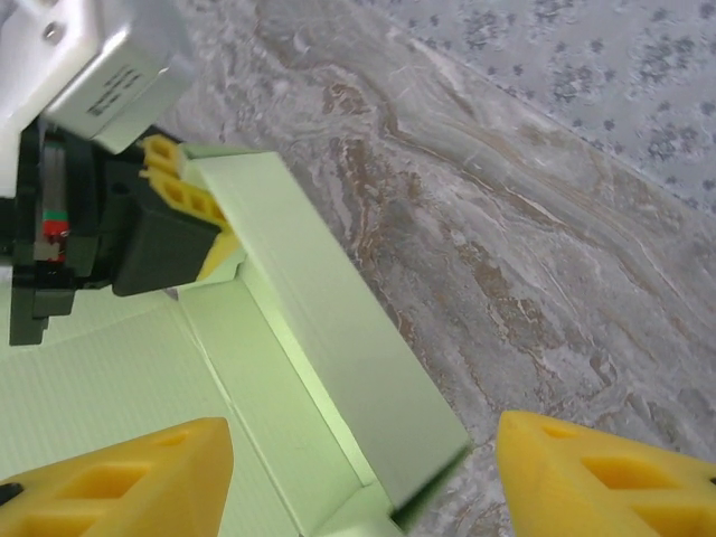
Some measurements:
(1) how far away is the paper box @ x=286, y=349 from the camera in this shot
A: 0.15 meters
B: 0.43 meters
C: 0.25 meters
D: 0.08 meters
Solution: C: 0.25 meters
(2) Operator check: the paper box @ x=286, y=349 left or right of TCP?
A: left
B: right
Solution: A: left
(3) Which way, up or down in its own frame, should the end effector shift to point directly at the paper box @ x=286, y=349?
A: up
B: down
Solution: B: down
